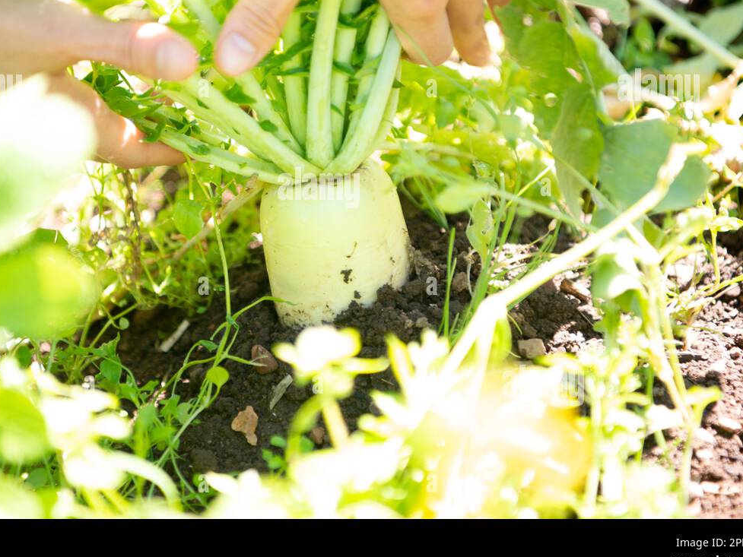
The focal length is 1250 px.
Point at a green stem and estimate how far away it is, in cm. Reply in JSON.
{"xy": [558, 266], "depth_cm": 51.9}
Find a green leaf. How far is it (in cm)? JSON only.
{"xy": [576, 146], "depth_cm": 60.5}
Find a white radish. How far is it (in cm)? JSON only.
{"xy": [331, 243], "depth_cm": 68.0}
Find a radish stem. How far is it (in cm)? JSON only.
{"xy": [322, 73], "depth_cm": 64.3}
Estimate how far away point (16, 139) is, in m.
0.42
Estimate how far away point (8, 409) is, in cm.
43.5
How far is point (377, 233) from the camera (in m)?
0.69
